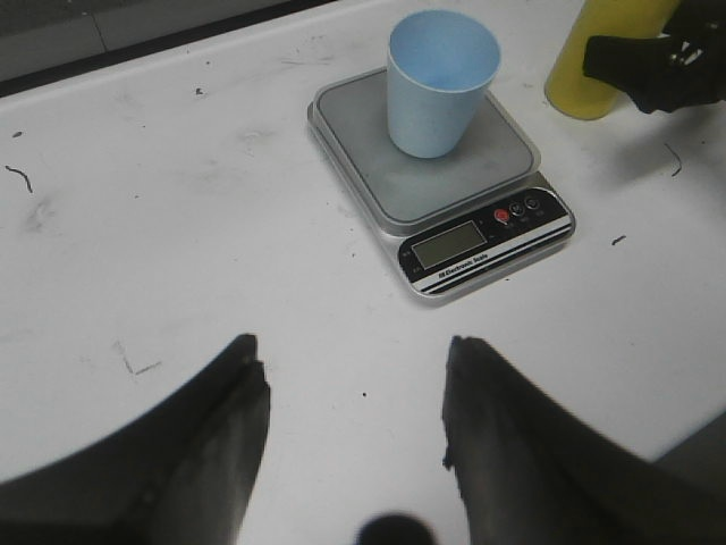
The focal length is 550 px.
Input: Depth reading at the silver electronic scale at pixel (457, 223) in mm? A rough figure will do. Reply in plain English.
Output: About 415 mm.
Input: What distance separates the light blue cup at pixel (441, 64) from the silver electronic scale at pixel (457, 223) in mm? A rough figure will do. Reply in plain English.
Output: approx 117 mm
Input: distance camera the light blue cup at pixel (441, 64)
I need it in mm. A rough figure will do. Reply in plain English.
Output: Looks like 411 mm.
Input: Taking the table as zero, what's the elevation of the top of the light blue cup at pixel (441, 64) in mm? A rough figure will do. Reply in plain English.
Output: Its top is 121 mm up.
